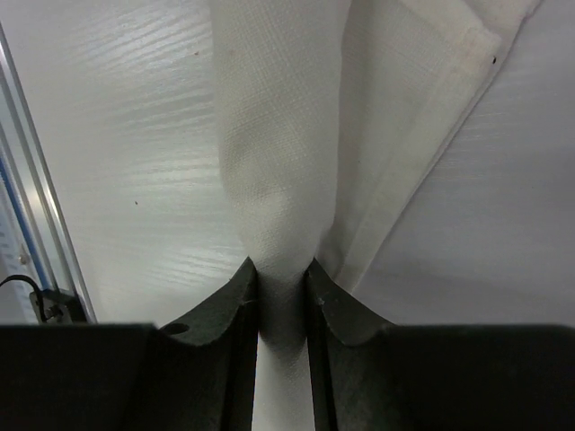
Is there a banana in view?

No, there isn't.

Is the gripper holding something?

Yes, it is.

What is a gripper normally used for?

Grasping and holding objects.

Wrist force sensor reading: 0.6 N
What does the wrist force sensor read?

0.6 N

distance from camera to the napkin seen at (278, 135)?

Roughly 11.5 cm.

